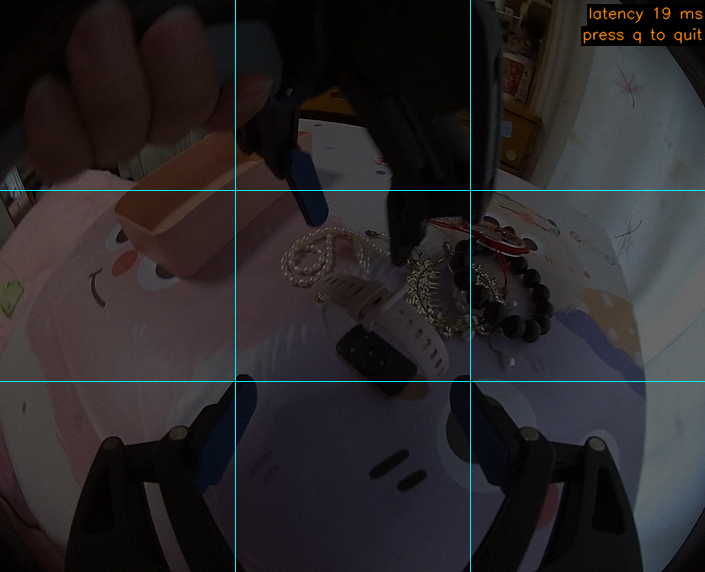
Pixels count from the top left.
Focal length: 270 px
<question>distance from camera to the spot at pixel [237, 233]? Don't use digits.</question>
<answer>two hundred two millimetres</answer>
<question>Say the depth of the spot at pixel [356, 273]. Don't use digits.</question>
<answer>one hundred eighty-five millimetres</answer>
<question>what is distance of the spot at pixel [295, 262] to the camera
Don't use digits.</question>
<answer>one hundred eighty-nine millimetres</answer>
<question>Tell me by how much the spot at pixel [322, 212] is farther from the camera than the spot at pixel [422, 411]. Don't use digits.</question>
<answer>thirty-two millimetres</answer>
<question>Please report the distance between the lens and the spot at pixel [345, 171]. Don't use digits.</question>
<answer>two hundred seventy-one millimetres</answer>
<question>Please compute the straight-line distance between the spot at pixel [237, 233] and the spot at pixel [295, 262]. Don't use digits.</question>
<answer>sixty-one millimetres</answer>
